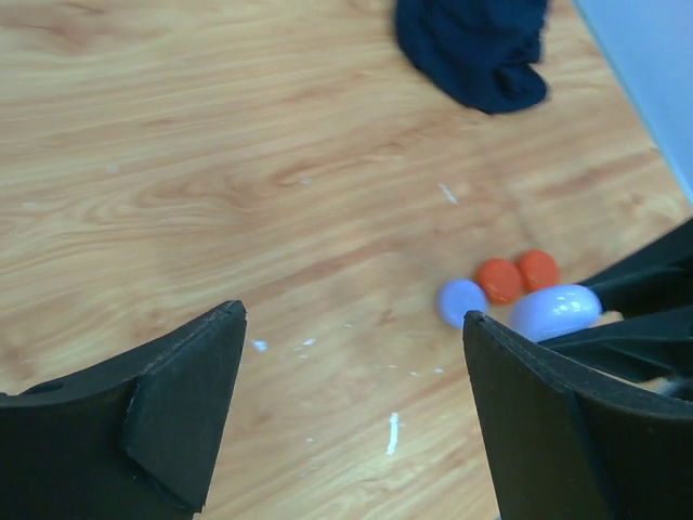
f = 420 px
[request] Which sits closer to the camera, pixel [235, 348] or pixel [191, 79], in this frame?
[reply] pixel [235, 348]
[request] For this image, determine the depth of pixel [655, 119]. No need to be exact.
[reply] 675 millimeters
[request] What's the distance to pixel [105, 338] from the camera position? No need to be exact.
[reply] 313 millimeters
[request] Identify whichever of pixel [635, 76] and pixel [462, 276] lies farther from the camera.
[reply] pixel [635, 76]
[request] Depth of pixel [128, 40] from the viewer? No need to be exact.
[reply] 386 millimeters
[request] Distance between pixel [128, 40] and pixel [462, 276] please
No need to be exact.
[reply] 390 millimeters
